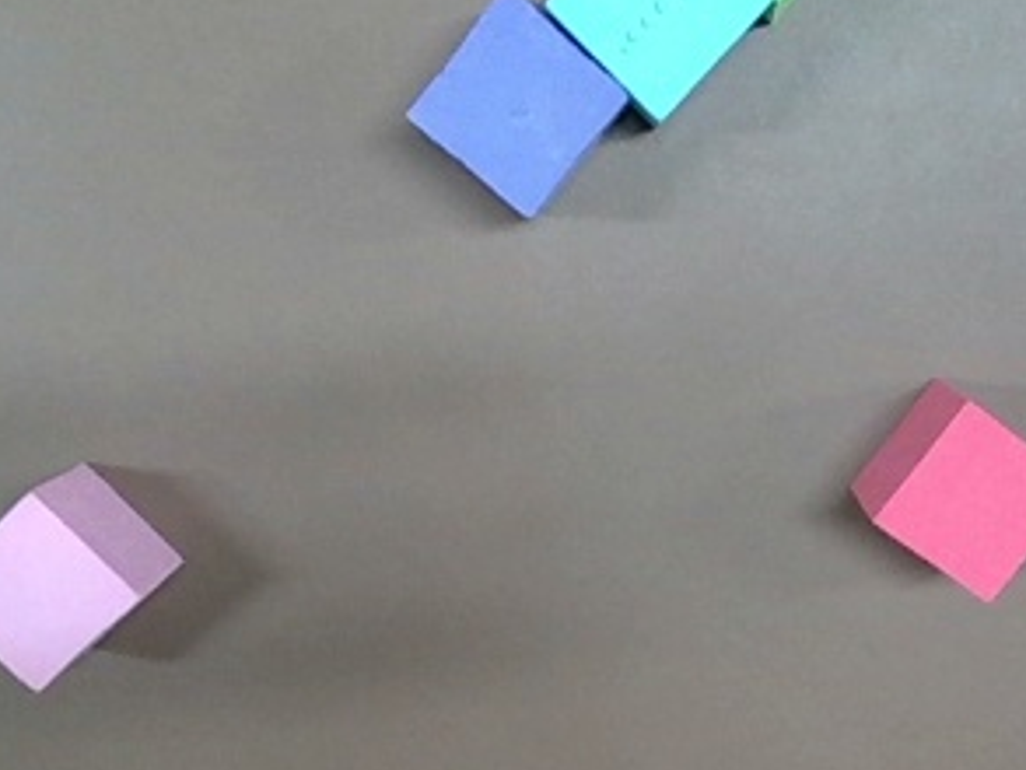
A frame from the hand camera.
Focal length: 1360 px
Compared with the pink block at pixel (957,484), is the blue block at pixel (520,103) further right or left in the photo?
left

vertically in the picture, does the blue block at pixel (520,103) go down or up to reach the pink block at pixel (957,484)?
down

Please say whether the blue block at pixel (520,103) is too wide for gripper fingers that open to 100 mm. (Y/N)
N

